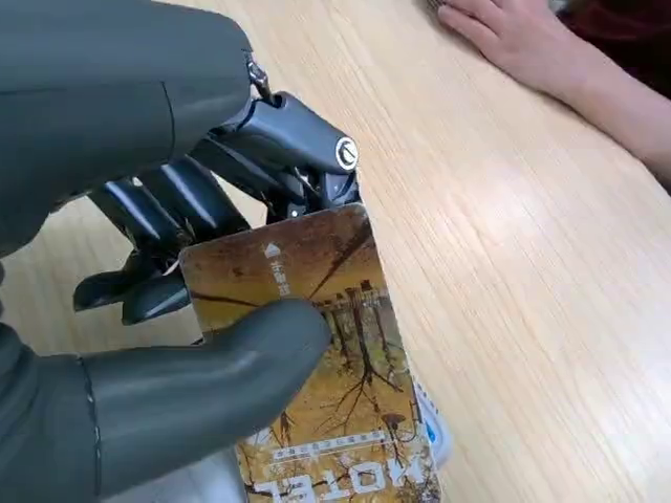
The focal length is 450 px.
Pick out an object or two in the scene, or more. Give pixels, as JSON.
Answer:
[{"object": "sensor", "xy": [429, 432]}, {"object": "card", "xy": [337, 368]}]

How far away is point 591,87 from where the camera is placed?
436 mm

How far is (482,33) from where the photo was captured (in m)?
0.436

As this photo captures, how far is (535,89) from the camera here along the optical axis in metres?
0.466

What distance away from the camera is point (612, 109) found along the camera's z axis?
44.2 cm
